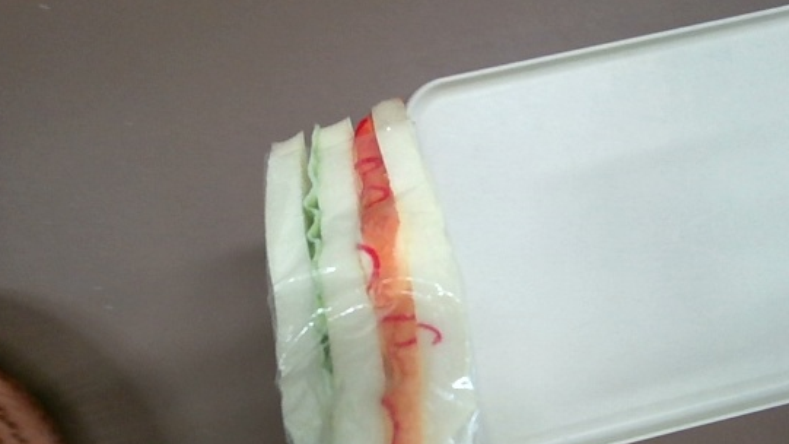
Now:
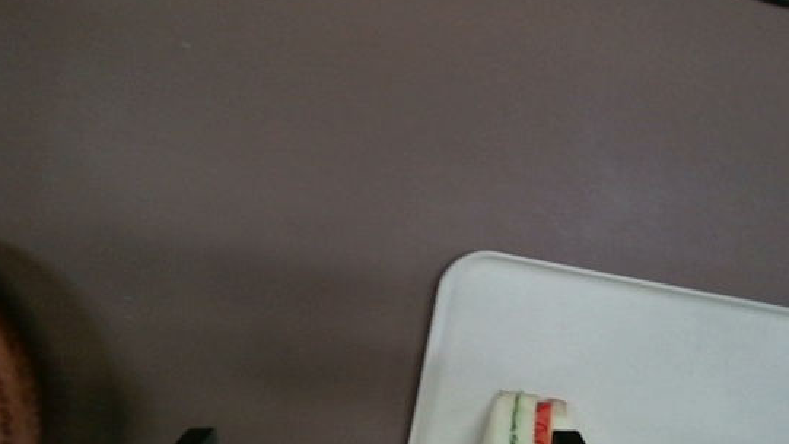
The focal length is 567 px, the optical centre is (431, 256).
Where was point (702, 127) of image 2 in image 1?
out of view
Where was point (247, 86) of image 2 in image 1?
[124, 24]
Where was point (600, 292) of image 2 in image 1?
[558, 79]
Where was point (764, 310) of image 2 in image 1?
[718, 29]
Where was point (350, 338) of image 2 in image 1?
hidden
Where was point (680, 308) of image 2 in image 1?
[639, 62]
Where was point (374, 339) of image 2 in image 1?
hidden
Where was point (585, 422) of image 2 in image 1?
[598, 211]
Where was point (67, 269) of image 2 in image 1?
[25, 287]
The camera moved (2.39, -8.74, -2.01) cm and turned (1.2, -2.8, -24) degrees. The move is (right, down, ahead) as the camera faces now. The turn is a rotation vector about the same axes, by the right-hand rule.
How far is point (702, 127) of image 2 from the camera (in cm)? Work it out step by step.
In image 1: out of view, so can't triangulate
Estimated depth ≈ 38.8 cm
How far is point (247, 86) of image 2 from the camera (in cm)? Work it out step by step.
In image 1: (124, 24)
Lens distortion: small
Without the rotation = (124, 24) rotated by (-1.2, 2.8, 24) degrees = (275, -54)
Parallax in y = -54 − 86 = -140 px
Pixels from centre = -54 − 256 = -310 px
Depth = (focal length × move down − pixels from centre × move ahead) / parallax = (567 × (-8.74) − (-310) × (-2.01)) / (-140) = (-4955.58 − 623.1) / (-140) = -5578.68 / (-140) = 39.8 cm
